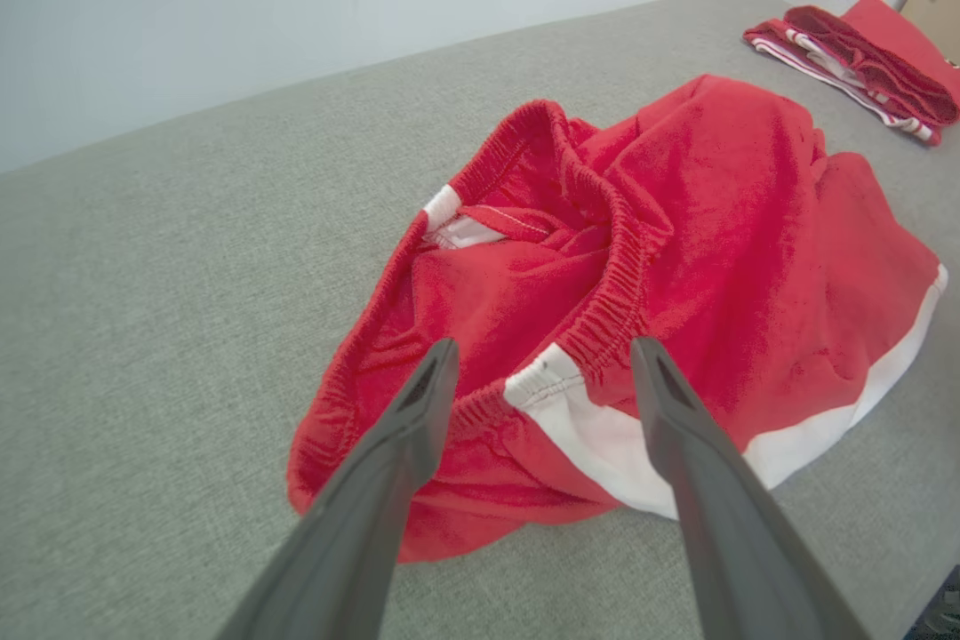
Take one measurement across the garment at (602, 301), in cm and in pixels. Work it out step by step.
Physical span ≈ 16.5 cm
Opposite edges: (569, 119), (640, 510)
Span in pixels = √((640 − 569)² + (510 − 119)²) = 397 px
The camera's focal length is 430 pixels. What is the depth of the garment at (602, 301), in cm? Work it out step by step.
Distance from the camera = focal length × physical span ÷ span in pixels = 430 × 16.5 ÷ 397 = 17.9 cm
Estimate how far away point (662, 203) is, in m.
0.17
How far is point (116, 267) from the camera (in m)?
0.20
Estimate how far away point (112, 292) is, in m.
0.19
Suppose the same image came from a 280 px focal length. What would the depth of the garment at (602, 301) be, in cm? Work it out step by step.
Distance from the camera = focal length × physical span ÷ span in pixels = 280 × 16.5 ÷ 397 = 11.6 cm
